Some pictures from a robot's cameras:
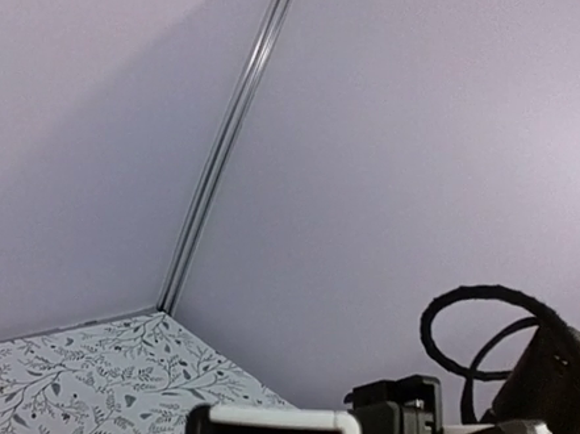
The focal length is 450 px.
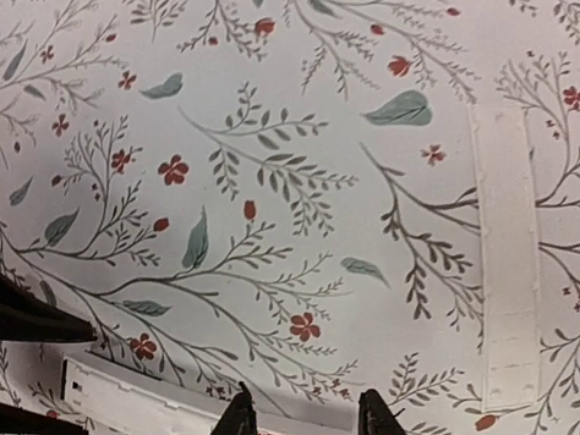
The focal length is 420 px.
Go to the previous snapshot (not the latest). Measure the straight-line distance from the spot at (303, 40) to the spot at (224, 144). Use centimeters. About 27.4 centimetres
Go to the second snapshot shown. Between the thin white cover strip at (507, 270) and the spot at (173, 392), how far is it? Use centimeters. About 17.0 centimetres
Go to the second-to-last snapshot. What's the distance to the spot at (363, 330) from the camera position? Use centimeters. About 81.4 centimetres
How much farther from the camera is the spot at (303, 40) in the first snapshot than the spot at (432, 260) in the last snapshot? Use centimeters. 69.2 centimetres
